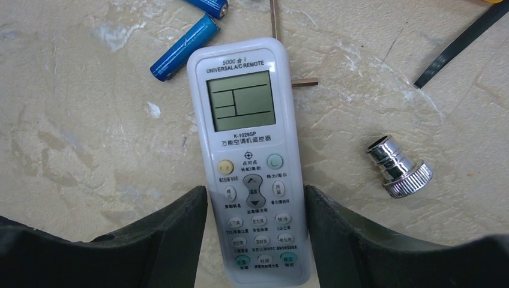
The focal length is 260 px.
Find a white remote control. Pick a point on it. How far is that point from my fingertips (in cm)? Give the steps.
Where the fingertips would meet: at (256, 193), depth ≈ 14.8 cm
White remote control: at (237, 71), depth ≈ 12.0 cm
Forward = object depth - fingertip depth = 12.0 - 14.8 = -2.8 cm
Right of the fingertips ≈ -0.8 cm
Down from the fingertips ≈ -6.1 cm
Distance = √(forward² + right² + down²) = √((-2.8)² + (-0.8)² + (-6.1)²) = 6.8 cm
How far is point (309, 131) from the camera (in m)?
0.145
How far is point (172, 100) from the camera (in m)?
0.150
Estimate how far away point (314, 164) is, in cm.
14.9
